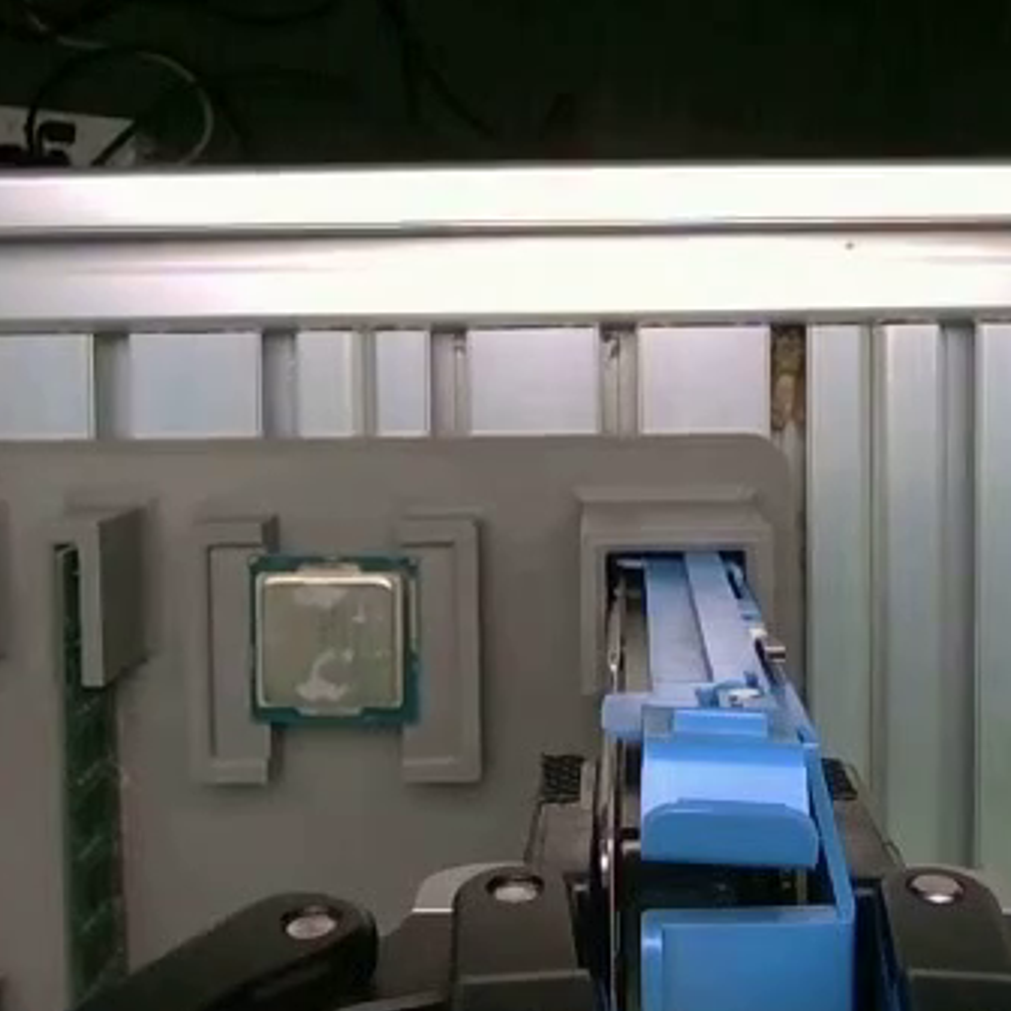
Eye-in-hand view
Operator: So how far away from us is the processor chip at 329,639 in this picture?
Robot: roughly 26.1 centimetres
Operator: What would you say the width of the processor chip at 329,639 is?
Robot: roughly 3.7 centimetres
